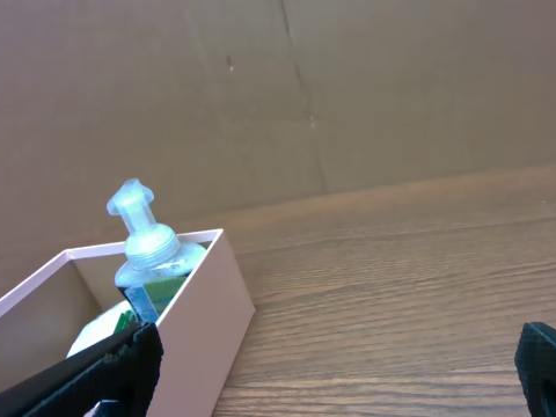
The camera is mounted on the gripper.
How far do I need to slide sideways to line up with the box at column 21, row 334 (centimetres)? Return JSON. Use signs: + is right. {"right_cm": -29}
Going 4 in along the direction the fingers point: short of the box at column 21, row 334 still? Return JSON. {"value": true}
